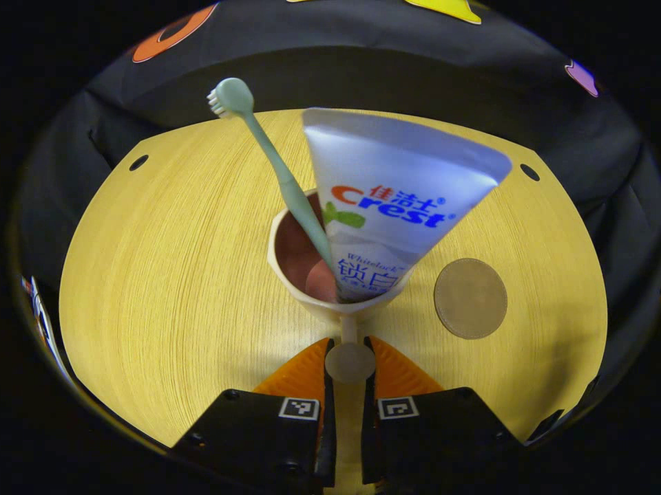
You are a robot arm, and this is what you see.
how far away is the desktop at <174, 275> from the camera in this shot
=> 9.2 inches.
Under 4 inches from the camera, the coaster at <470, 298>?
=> No.
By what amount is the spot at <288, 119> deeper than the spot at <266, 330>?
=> 4.9 inches.
